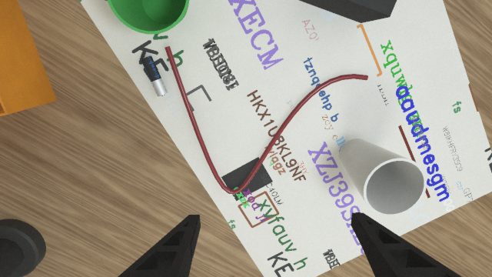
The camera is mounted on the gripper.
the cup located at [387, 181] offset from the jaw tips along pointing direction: 9.1 in.
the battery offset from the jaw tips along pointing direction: 10.4 in.
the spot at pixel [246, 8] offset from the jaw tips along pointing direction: 11.4 in.
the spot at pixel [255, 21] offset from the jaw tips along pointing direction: 11.4 in.
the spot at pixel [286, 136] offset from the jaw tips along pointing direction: 11.2 in.
